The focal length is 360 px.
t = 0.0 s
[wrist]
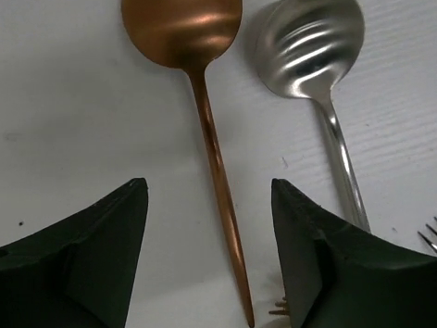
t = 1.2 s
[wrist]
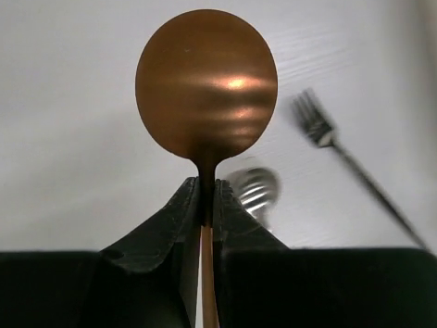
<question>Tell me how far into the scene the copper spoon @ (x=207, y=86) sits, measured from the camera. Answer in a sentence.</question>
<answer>The camera is 0.116 m from the copper spoon @ (x=207, y=86).</answer>
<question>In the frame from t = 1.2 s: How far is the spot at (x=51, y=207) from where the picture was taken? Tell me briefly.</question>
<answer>About 0.289 m from the camera.</answer>
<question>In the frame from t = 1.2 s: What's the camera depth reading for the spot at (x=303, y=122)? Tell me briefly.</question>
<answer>Approximately 0.329 m.</answer>
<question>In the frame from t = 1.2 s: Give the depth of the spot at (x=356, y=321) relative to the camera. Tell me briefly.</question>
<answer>Depth: 0.030 m.</answer>
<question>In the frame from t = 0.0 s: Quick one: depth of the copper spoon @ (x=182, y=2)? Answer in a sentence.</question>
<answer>The depth is 0.139 m.</answer>
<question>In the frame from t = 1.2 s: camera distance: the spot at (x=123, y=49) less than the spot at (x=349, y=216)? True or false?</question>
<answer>True.</answer>
